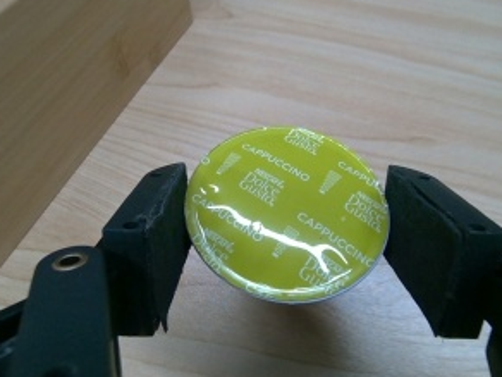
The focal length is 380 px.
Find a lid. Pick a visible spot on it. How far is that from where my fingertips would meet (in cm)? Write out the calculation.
Where the fingertips would meet: pixel (285, 202), depth: about 11.2 cm
Lid: pixel (287, 219), depth: about 8.2 cm
Ahead = object depth - fingertip depth = 8.2 - 11.2 = -3.0 cm
Right of the fingertips: about -0.2 cm
Down from the fingertips: about 0.2 cm
Straight-line distance = sqrt(ahead^2 + right^2 + down^2) = sqrt((-3.0)^2 + (-0.2)^2 + 0.2^2) = 3.0 cm
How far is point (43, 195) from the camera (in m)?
0.16
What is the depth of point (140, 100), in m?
0.20
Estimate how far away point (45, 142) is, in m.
0.15
